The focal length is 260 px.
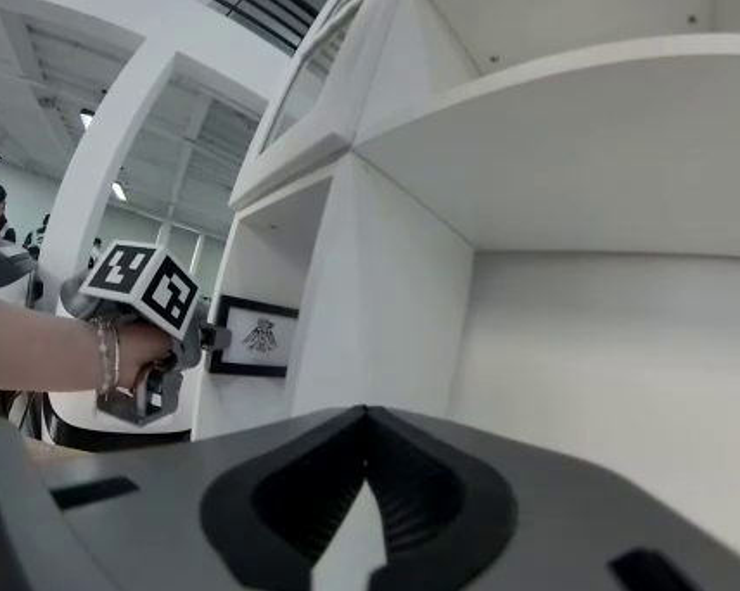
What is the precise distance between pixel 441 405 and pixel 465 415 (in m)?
0.03

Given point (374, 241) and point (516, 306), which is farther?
point (516, 306)

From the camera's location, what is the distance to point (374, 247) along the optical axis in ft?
0.65

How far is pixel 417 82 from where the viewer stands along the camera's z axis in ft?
0.70

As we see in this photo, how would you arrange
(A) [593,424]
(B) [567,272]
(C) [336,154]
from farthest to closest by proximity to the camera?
(B) [567,272], (A) [593,424], (C) [336,154]

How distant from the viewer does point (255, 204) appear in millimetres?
316

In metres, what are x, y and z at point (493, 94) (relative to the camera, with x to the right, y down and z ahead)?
(0.060, -0.096, 0.097)

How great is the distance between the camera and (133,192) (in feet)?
9.92

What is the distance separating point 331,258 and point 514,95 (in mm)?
141

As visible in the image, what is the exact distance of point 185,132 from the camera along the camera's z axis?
1912 millimetres

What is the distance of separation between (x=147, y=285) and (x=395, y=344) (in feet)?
0.74

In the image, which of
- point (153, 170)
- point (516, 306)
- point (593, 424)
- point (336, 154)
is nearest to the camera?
point (336, 154)

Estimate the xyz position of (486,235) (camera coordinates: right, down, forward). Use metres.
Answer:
(0.134, -0.067, 0.278)

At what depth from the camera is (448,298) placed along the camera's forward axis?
0.29 m

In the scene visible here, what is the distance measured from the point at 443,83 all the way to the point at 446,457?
35.7cm

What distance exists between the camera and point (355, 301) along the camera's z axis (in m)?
0.19

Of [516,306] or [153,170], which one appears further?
[153,170]

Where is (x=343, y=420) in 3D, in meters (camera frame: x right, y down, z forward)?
(-0.011, 0.051, 0.101)

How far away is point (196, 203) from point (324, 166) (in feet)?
14.76

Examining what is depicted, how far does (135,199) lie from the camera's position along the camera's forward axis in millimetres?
3158

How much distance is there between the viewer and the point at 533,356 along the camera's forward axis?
0.27 metres

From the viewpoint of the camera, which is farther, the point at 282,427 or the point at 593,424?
the point at 593,424

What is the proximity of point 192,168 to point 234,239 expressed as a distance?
3.35 metres
